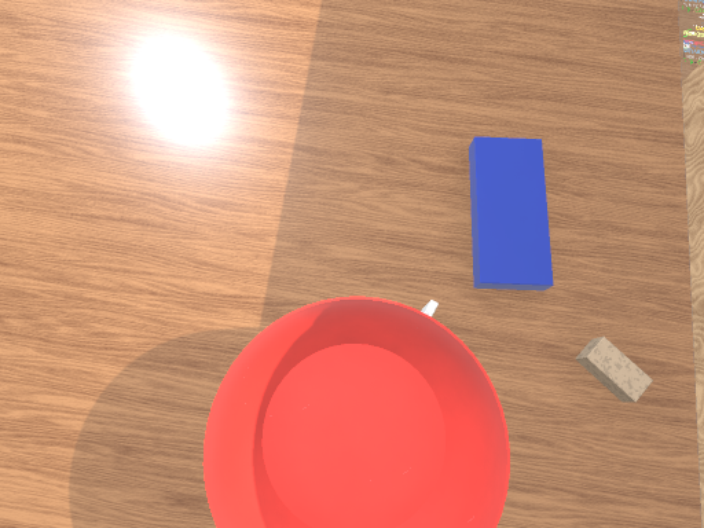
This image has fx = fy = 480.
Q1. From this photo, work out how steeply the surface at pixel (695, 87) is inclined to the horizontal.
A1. Approx. 90 deg

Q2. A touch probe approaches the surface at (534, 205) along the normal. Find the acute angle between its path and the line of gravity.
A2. Approx. 0 deg

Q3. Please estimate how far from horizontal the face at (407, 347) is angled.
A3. Approx. 62 deg

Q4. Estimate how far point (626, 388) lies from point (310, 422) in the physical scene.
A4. Approx. 0.308 meters

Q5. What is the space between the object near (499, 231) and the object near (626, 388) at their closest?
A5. Approx. 0.068 meters

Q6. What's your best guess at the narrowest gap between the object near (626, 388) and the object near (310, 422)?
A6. Approx. 0.127 meters

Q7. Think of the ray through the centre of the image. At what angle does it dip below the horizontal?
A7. Approx. 75 deg

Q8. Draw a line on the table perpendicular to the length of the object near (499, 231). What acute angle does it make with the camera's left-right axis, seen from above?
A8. Approx. 3 deg

